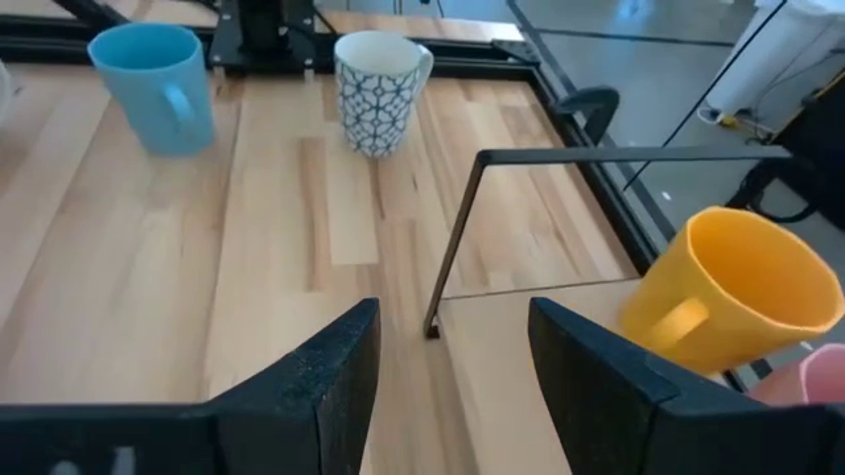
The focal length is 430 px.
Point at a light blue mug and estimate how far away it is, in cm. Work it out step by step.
Pixel: (145, 54)
Endpoints: (122, 108), (202, 61)
Apparent size = sqrt((202 - 122)^2 + (108 - 61)^2) = 93 px
Physical size: about 8.1 cm
Depth = focal length * physical size / apparent size = 430 * 8.1 / 93 = 37.5 cm
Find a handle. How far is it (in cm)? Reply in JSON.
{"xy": [688, 316], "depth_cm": 23.4}
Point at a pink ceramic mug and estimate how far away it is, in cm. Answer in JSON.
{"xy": [806, 383], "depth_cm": 21.4}
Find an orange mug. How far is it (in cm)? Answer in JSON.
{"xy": [710, 327], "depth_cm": 24.0}
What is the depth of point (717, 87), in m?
2.409
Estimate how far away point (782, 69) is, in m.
2.165
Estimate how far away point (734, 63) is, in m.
2.291
